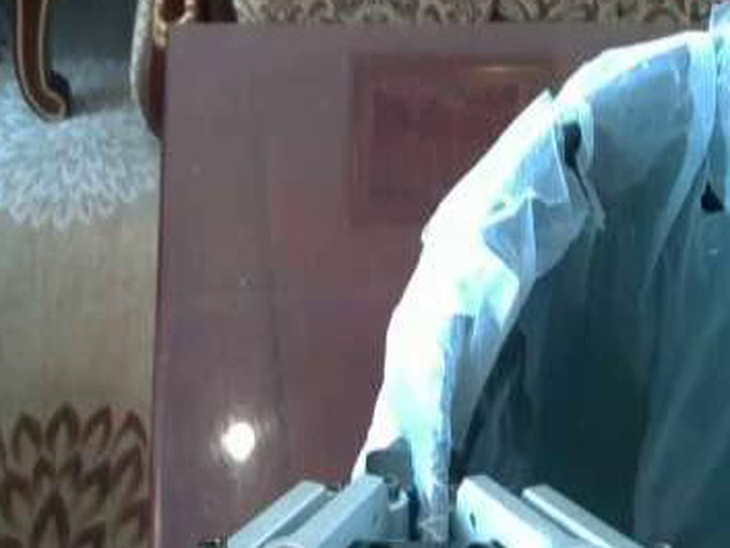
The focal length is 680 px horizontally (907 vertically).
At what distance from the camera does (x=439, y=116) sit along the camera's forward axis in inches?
31.91

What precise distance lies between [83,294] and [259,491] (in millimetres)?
835

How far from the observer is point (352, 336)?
0.611 metres

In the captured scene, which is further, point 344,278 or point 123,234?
point 123,234

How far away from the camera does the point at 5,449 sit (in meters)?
1.072

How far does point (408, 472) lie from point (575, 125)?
103 millimetres

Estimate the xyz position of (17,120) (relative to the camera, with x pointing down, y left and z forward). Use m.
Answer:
(-0.246, 0.738, 1.431)

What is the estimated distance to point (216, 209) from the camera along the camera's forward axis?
690mm

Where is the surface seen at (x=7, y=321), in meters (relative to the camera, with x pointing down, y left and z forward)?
(0.061, 0.626, 1.189)

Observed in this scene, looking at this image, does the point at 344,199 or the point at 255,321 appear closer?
the point at 255,321

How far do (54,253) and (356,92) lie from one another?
737mm

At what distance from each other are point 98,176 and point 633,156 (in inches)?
51.31

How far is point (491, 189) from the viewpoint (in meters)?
0.212

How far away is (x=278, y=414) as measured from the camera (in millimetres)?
562

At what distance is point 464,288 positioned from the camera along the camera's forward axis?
20.2 centimetres

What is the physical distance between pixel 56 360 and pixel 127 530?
0.274 m

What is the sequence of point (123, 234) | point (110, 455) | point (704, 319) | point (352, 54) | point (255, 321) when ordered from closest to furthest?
point (704, 319) → point (255, 321) → point (352, 54) → point (110, 455) → point (123, 234)

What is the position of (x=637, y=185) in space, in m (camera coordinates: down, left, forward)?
(-0.025, -0.101, 0.245)

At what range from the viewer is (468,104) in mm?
831

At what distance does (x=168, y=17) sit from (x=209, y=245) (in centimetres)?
72.5

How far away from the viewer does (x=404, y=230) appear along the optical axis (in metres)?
0.693

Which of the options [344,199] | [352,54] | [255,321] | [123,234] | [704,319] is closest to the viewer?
[704,319]

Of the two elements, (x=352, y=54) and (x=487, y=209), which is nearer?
(x=487, y=209)
